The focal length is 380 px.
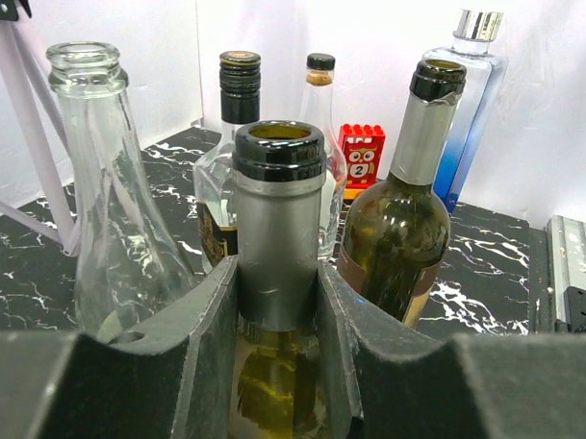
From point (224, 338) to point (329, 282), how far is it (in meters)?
0.049

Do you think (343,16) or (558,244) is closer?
(558,244)

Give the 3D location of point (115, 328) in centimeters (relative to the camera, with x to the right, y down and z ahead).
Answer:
(-9.9, 6.1, 20.7)

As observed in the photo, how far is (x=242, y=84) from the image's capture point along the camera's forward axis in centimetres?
25.8

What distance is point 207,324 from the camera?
82 millimetres

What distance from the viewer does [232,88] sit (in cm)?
26.0

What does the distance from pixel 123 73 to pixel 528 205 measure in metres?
0.677

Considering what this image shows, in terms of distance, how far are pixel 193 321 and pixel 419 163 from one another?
186mm

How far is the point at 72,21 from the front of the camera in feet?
1.852

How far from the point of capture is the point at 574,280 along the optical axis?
51.6 centimetres

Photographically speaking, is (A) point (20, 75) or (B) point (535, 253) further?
(B) point (535, 253)

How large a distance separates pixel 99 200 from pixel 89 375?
17.3 cm

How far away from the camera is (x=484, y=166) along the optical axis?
642 millimetres

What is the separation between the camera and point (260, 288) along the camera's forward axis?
12.2 centimetres

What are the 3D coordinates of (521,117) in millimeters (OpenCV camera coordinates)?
(351, -157, 584)

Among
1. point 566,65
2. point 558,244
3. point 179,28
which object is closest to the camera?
point 566,65

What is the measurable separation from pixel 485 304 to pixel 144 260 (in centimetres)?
42.0

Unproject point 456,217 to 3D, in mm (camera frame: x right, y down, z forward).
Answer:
(269, -3, 624)

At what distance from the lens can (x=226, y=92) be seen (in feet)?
0.862

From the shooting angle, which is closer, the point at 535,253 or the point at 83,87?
the point at 83,87

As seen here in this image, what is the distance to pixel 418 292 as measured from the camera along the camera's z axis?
0.266 metres

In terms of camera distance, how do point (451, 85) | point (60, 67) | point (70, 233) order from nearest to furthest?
point (60, 67)
point (451, 85)
point (70, 233)

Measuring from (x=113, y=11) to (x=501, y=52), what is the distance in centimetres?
61.6
